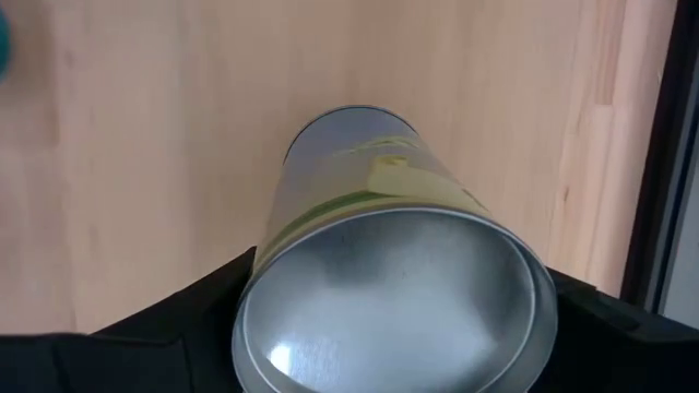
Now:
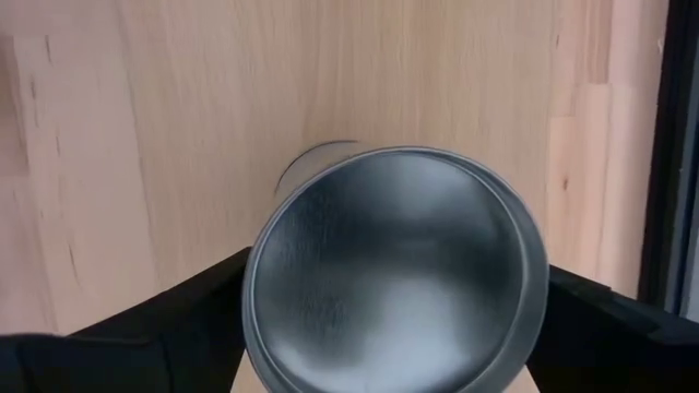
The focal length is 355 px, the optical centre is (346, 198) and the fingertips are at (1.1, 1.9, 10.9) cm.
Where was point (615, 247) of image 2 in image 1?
[605, 249]
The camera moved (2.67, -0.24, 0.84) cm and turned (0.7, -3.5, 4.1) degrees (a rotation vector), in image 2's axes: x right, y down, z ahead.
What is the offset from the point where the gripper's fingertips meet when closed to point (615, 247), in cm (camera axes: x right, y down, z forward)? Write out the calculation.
In image 1: (605, 249)
Lens distortion: small
Without the rotation = (605, 249) rotated by (-0.7, 3.5, -4.1) degrees = (644, 236)
Disparity in x = 644 - 615 = 29 px
Pixels from centre = 644 - 346 = 298 px
Depth = (focal length × move right - pixels from centre × move ahead) / disparity = (355 × 2.67 - 298 × 0.84) / 29 = (947.85 - 250.32) / 29 = 697.53 / 29 = 24.1 cm
Right of the camera ≈ 18.5 cm
Down from the camera ≈ 3.4 cm
From the fingertips = (right, down, depth) - fingertips = (18.5, 3.4, 24.1) - (1.1, 1.9, 10.9) = (17.4, 1.5, 13.2) cm
Between the fingers? no
